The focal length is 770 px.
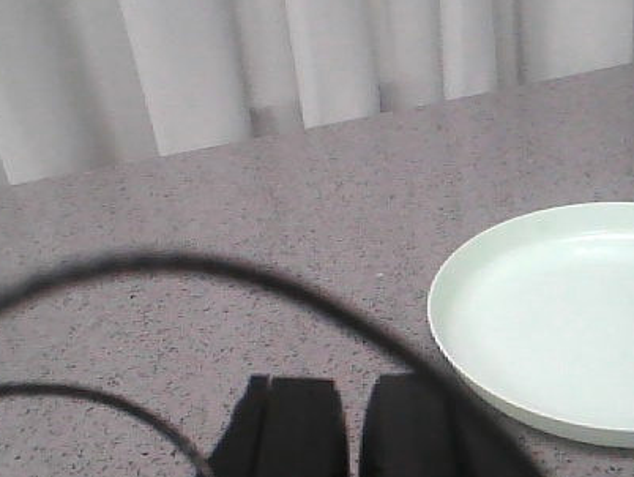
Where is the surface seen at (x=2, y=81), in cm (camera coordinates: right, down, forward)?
(-25.5, -12.7, 65.0)

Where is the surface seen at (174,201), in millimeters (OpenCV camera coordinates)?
(-110, -28, 603)

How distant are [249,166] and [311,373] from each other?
0.281 m

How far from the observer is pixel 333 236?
513 mm

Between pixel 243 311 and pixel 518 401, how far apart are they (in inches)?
6.89

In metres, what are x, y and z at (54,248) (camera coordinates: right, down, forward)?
(-0.188, 0.008, 0.568)

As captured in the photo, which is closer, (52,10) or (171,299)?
(171,299)

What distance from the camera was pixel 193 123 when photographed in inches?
26.86

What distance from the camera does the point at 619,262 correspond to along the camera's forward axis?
422mm

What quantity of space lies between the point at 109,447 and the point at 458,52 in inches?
17.86

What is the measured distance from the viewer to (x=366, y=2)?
26.18 inches

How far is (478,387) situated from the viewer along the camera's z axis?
33.4cm

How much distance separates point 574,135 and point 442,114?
0.404ft

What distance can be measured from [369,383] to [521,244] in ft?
0.436

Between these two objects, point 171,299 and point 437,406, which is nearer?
point 437,406

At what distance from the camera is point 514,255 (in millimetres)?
441

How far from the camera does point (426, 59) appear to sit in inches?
27.30

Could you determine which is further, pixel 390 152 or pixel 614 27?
pixel 614 27

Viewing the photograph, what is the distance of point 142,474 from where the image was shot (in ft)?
1.161

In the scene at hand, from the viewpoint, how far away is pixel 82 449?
0.376m

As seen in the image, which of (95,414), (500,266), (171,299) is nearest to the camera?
(95,414)

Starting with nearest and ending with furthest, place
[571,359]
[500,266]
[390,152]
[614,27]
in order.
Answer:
[571,359] < [500,266] < [390,152] < [614,27]

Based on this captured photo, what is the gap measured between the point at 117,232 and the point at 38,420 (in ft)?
0.642
